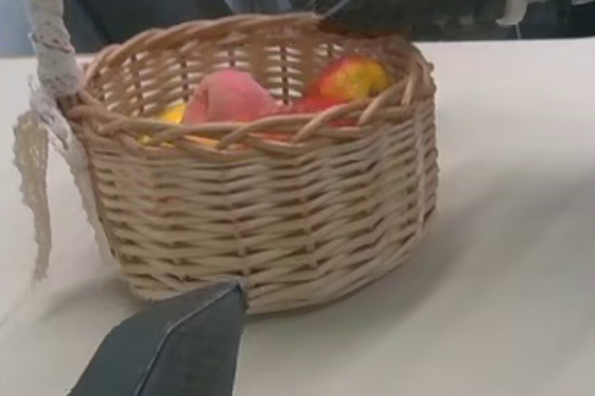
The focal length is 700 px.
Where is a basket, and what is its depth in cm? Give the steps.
Position in the image: (305, 206)
Edges: (39, 66), (430, 76)
Apparent size = √((430 − 39)² + (76 − 66)²) = 391 px
Real size ≈ 17.8 cm
Distance = focal length × real size ÷ apparent size = 700 × 17.8 ÷ 391 = 31.9 cm
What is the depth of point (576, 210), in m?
0.444
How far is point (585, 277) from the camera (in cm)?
38.5
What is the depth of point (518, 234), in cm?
42.1
